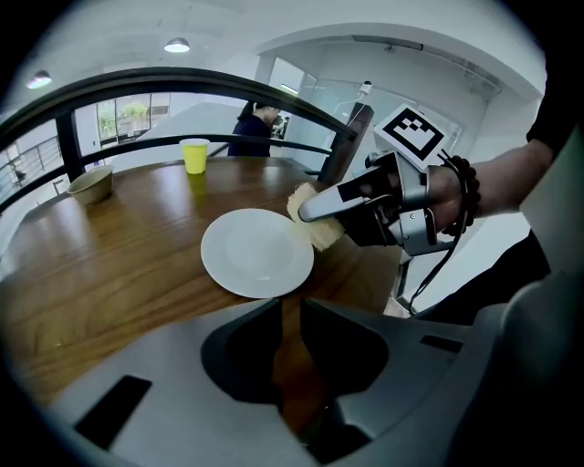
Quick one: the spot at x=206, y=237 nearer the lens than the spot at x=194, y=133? yep
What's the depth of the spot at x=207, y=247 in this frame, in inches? 6.2 in
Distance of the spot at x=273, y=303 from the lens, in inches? 3.5 in
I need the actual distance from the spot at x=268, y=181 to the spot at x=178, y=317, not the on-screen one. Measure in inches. 14.1 in
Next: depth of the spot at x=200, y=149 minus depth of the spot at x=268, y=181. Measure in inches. -4.6 in
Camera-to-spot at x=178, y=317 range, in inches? 4.0 in
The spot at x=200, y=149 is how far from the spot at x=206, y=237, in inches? 9.4 in
